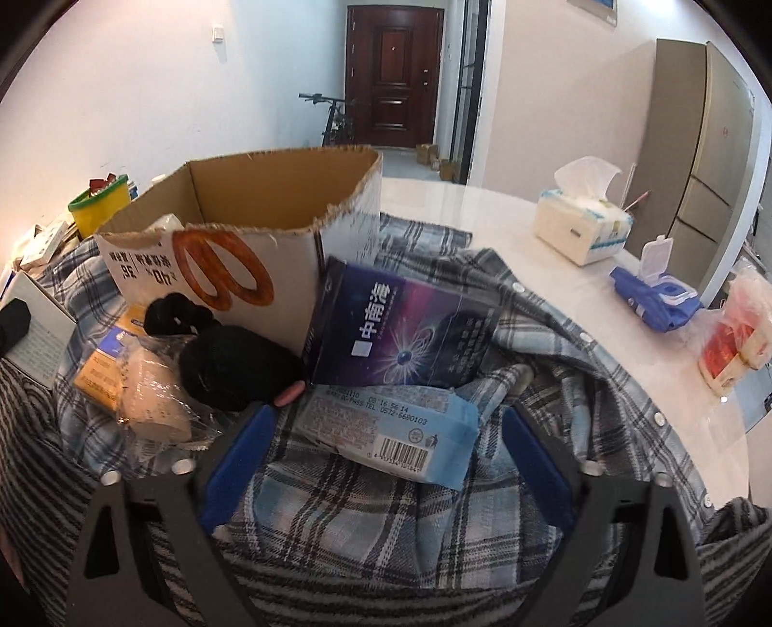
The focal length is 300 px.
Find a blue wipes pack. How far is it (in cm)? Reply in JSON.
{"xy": [411, 432], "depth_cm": 11.1}
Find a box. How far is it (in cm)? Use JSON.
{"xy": [381, 327], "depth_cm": 12.0}
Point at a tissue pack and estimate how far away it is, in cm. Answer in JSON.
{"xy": [585, 227], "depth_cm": 26.9}
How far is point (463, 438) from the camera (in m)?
0.111
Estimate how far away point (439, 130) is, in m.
3.056
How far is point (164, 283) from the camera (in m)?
0.154
